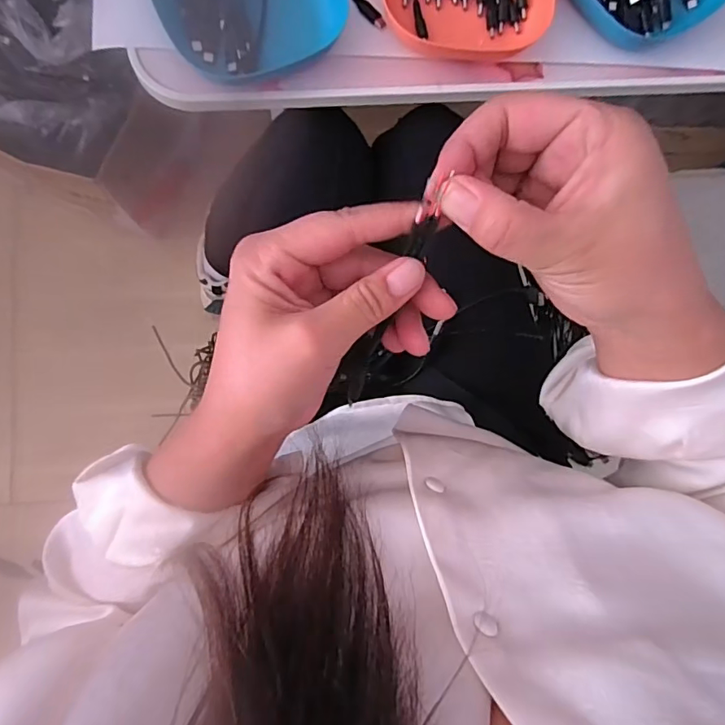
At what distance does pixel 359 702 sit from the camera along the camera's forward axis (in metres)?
0.178

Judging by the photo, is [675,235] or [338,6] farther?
[338,6]

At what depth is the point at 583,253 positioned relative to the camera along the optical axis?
0.620 feet

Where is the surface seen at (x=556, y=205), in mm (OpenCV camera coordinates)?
(77, -63, 199)

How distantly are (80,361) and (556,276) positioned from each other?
876mm

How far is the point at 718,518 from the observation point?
0.860ft

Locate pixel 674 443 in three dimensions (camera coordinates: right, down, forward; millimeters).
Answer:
(162, 42, 263)

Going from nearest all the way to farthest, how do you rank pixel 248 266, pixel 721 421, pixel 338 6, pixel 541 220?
pixel 541 220 → pixel 248 266 → pixel 721 421 → pixel 338 6

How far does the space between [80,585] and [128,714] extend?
5.02 inches

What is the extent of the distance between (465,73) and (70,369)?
788 mm

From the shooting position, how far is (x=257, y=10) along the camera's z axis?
38.4cm

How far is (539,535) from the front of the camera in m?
0.244

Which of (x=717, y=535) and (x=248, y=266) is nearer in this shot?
(x=248, y=266)

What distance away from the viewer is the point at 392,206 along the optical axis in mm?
207

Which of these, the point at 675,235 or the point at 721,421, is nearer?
the point at 675,235

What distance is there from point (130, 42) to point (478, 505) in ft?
1.377

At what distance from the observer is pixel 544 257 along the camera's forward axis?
0.622 ft

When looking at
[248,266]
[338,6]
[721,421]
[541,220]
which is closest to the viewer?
[541,220]

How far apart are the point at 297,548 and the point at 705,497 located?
232 millimetres

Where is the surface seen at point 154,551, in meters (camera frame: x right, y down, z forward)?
(-0.102, 0.092, 0.240)

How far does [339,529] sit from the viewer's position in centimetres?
23.8

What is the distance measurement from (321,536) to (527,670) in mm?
98

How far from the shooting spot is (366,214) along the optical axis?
205 millimetres
